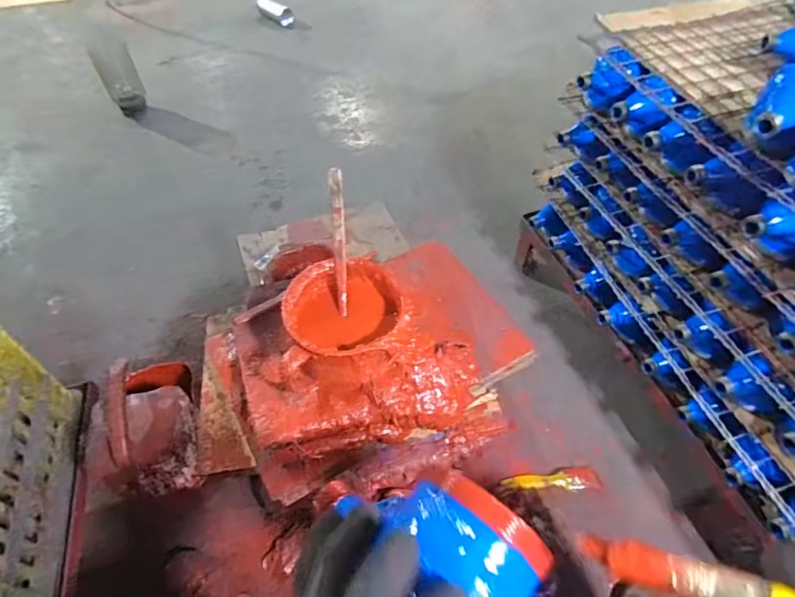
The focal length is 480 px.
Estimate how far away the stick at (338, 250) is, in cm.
59.9
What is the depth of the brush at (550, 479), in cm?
83.1
